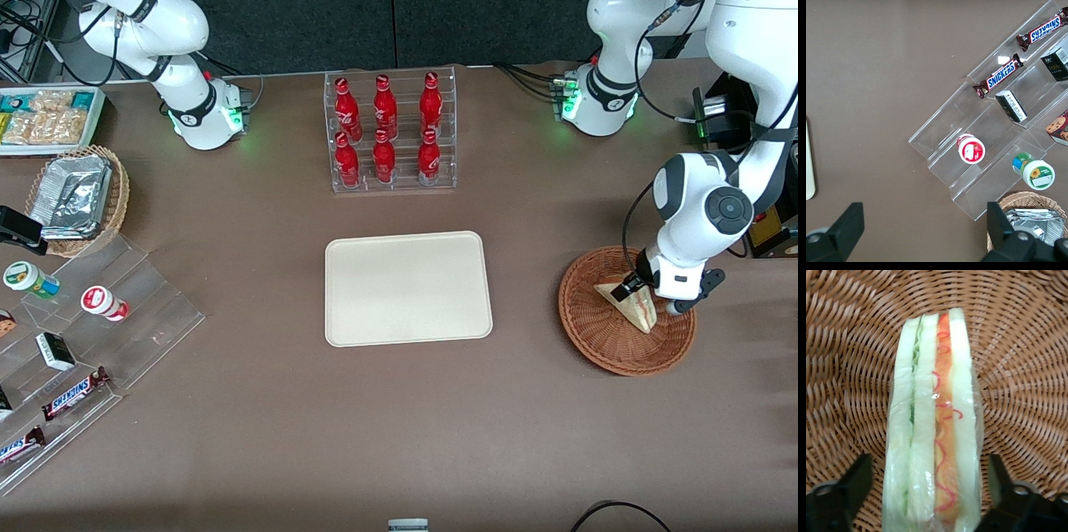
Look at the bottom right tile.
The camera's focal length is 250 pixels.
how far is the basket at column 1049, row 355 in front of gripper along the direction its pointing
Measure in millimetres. About 53 millimetres, forward only.
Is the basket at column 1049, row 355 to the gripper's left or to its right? Right, I think.
